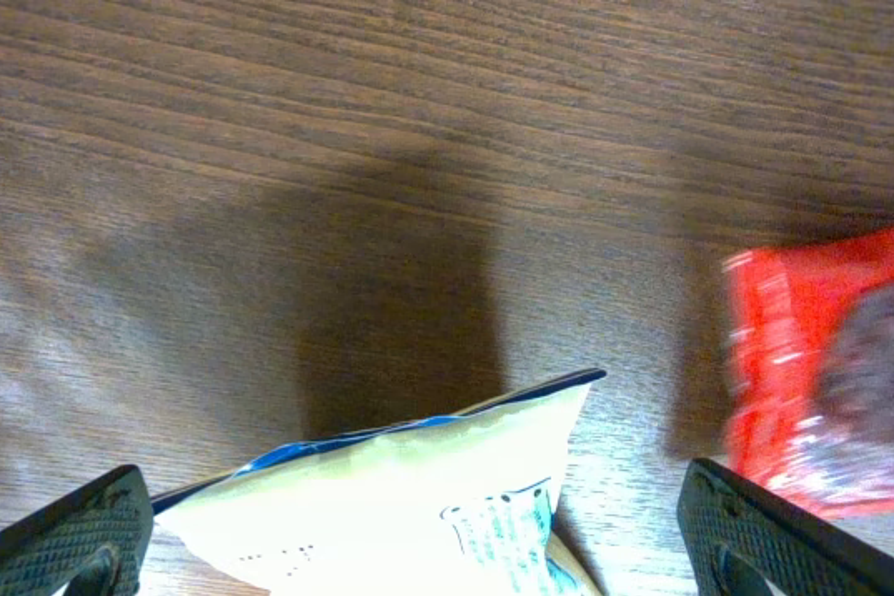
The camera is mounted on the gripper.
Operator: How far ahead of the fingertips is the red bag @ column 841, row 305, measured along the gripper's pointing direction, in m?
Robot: 0.087
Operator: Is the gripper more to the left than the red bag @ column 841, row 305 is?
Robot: Yes.
